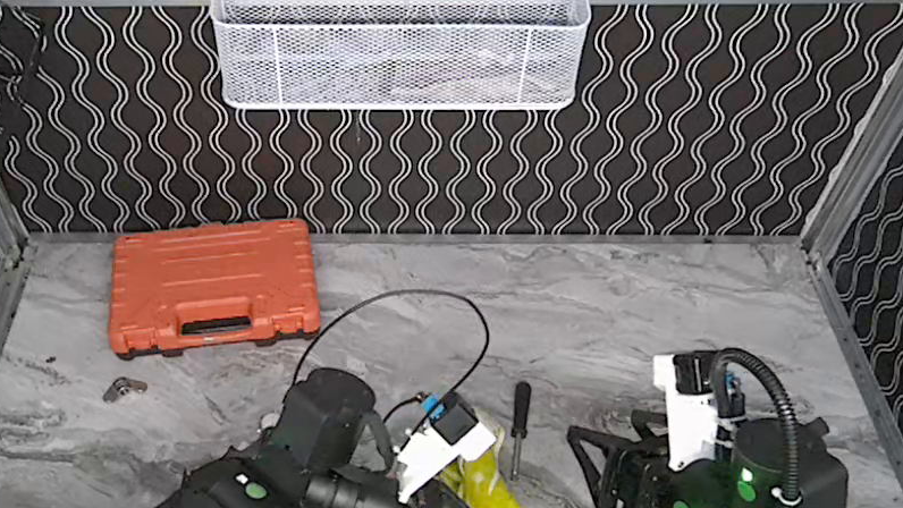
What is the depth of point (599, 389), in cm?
108.0
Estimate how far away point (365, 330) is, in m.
1.13
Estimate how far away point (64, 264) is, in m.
1.21
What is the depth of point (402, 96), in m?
0.93
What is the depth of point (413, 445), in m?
0.68
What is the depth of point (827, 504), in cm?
54.9
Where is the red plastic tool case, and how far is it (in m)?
(252, 284), 1.127 m
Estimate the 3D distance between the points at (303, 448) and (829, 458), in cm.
36.0
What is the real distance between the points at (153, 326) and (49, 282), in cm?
22.4
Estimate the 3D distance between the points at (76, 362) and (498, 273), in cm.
58.5
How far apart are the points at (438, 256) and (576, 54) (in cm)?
38.3
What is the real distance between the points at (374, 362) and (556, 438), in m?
0.25
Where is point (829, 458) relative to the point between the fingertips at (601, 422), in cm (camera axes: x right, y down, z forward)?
9.2, 0.1, -21.0
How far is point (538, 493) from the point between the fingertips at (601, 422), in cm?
24.1
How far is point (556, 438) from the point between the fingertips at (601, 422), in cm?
27.0
